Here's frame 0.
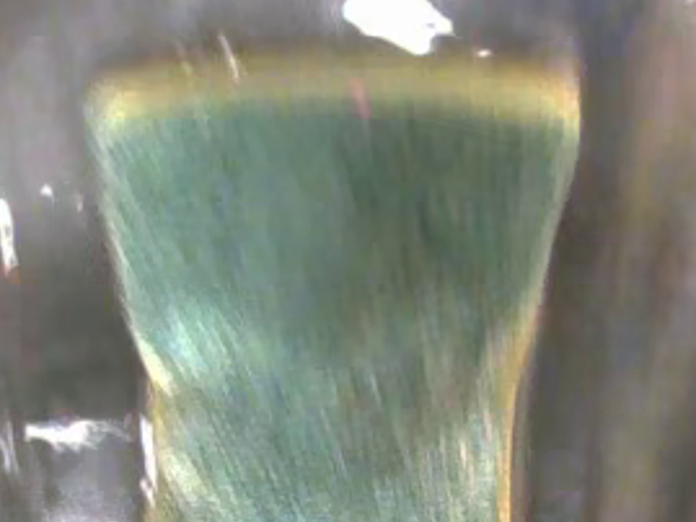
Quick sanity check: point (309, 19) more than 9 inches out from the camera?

no

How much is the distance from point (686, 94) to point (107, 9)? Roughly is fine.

approx. 3 inches

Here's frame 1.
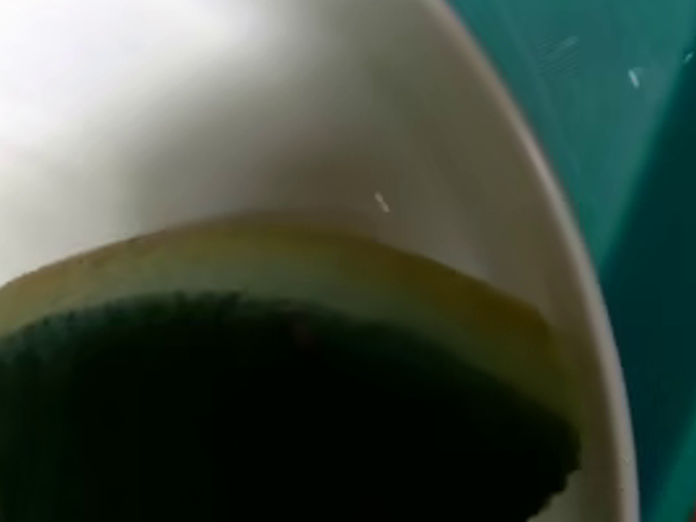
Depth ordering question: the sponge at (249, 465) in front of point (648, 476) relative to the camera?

yes

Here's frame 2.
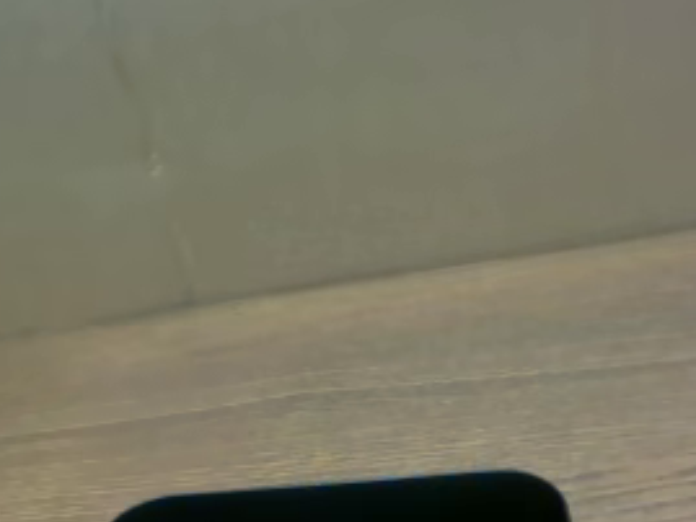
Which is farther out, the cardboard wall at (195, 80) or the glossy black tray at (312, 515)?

the cardboard wall

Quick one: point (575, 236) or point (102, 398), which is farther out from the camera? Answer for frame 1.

point (575, 236)

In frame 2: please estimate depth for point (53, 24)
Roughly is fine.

approx. 22 inches

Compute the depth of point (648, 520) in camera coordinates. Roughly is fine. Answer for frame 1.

approx. 4 inches

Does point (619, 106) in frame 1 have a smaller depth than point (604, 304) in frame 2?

yes

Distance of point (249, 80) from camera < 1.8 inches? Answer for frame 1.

no

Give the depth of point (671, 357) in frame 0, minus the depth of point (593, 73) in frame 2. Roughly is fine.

-17 inches

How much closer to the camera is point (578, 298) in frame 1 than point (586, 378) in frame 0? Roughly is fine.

1 inch

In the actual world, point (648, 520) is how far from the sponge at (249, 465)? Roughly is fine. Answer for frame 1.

approx. 2 inches

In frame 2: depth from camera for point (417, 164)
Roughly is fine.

approx. 23 inches

